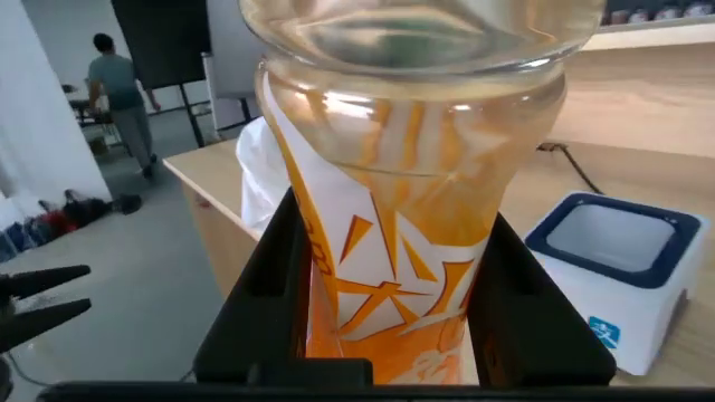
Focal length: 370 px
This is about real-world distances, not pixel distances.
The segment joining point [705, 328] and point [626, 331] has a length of 93 mm.
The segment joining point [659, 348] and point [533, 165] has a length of 357 mm.
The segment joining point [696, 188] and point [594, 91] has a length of 217 mm.
